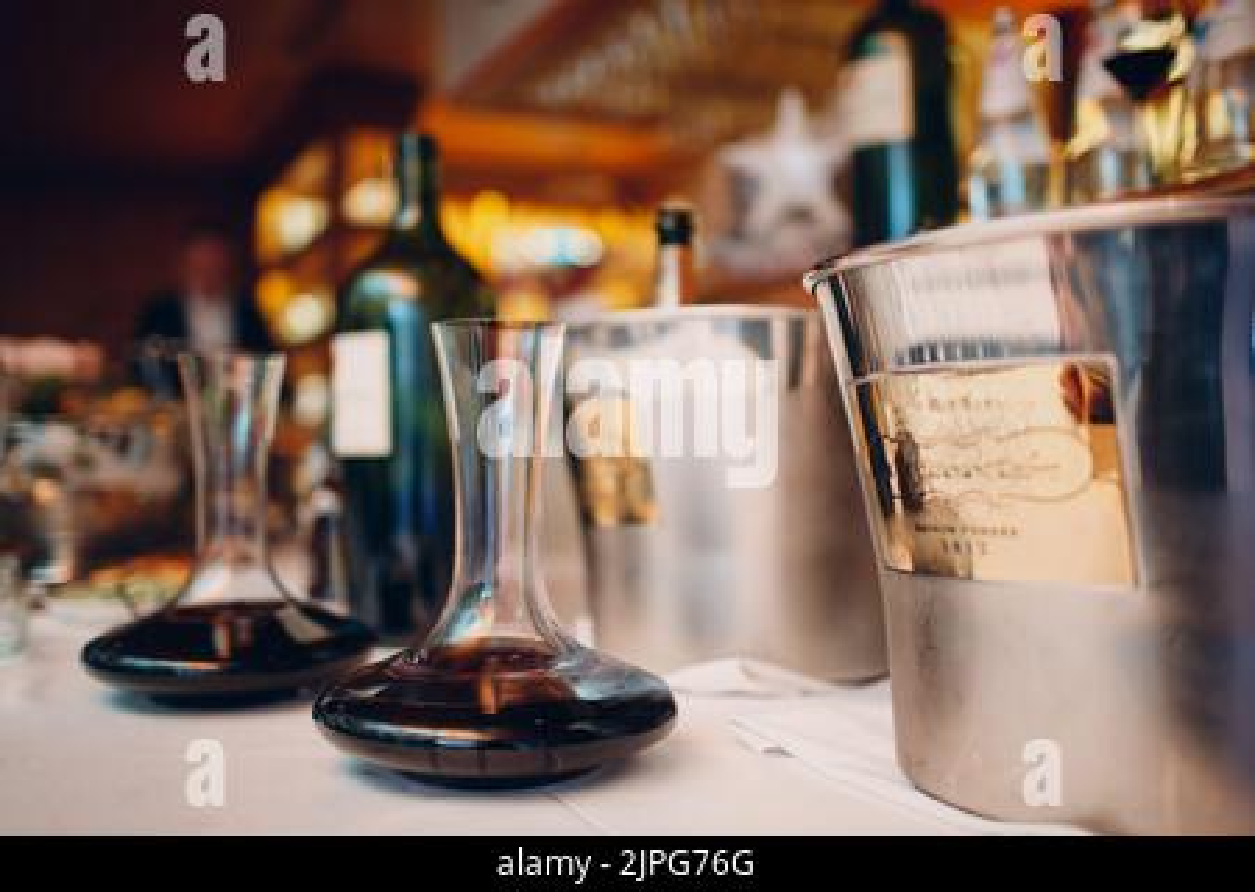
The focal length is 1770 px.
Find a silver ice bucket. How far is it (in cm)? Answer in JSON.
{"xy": [720, 491], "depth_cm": 107.0}
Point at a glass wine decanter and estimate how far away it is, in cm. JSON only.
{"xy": [495, 606], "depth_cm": 92.2}
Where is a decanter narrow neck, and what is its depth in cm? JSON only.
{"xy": [497, 480], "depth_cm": 91.9}
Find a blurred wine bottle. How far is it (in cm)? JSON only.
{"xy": [400, 408], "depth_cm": 130.8}
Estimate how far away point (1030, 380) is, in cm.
75.9
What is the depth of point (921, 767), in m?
0.836
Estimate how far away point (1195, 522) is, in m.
0.733
